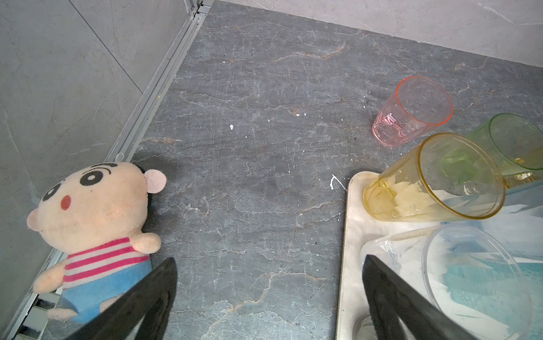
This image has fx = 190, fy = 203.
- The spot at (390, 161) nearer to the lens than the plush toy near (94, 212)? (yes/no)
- No
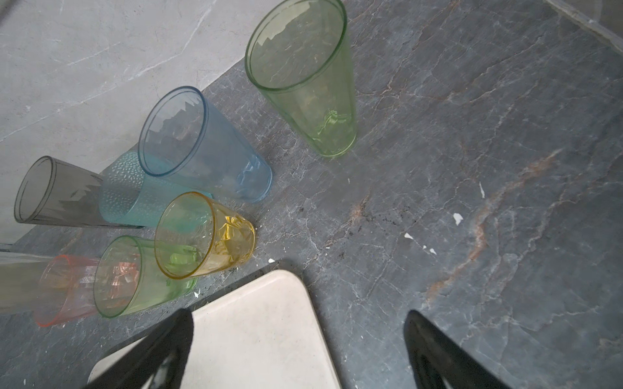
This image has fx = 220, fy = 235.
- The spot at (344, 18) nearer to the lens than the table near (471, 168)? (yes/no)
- Yes
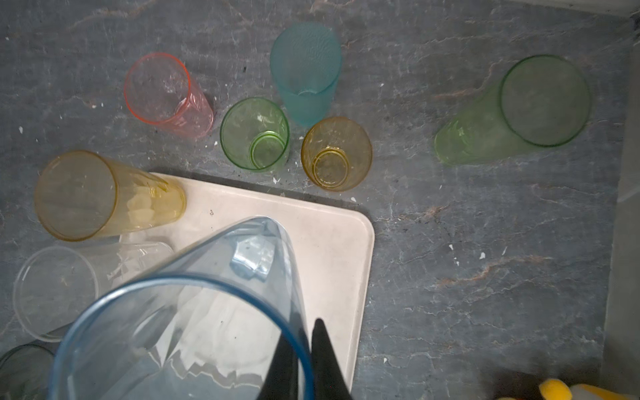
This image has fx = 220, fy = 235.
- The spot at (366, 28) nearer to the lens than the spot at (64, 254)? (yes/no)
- No
